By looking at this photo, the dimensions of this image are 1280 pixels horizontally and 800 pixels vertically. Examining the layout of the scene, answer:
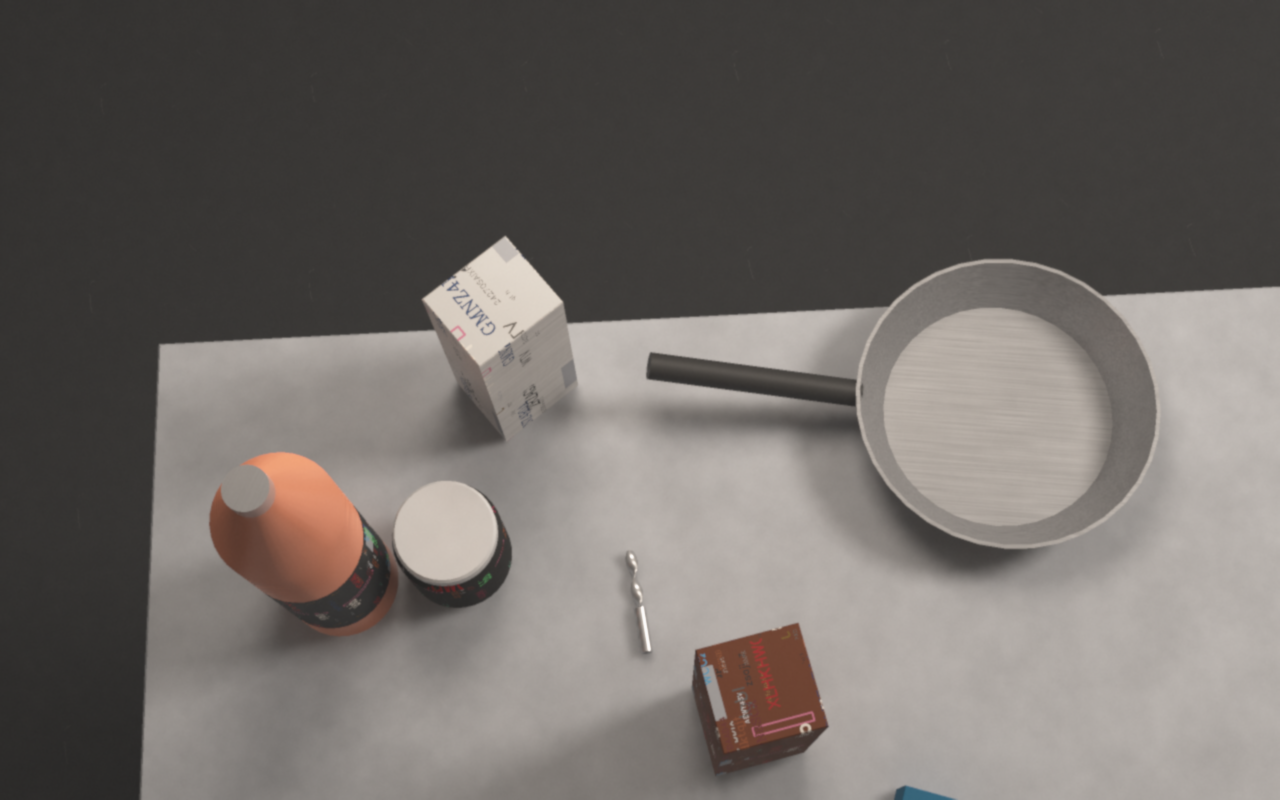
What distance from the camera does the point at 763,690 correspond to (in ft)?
3.439

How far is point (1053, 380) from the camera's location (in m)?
1.319

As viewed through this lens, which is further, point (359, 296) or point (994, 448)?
point (359, 296)

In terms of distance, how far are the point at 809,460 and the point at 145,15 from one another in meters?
1.399

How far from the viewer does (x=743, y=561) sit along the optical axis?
128.4 centimetres

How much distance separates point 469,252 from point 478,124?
18.9 cm

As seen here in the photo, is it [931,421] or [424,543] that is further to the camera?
[931,421]

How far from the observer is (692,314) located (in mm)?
2115

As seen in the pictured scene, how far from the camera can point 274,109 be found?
2.215 m

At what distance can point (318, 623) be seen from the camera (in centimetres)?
121.3

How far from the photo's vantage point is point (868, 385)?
1.291 metres

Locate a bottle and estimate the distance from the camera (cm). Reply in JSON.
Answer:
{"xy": [303, 544], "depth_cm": 103.7}

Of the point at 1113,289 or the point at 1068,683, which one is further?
the point at 1113,289

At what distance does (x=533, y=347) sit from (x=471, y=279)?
6.9cm

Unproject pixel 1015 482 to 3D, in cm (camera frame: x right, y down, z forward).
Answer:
(30.3, 6.6, 129.4)

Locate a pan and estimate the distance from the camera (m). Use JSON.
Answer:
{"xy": [988, 401], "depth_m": 1.314}

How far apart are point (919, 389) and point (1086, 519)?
17.0 centimetres

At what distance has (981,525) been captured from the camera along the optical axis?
1.279 m

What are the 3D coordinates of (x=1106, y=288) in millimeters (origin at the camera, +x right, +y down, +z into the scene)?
(615, -147, 2115)
